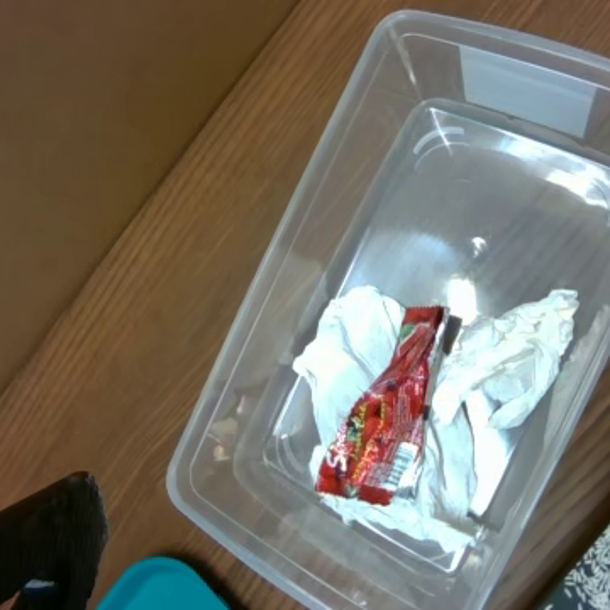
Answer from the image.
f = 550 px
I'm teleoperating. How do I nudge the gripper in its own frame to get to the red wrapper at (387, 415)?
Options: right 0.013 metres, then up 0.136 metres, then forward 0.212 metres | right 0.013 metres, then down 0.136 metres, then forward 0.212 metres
right 0.013 metres, then down 0.136 metres, then forward 0.212 metres
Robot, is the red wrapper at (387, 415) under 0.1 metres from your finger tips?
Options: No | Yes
No
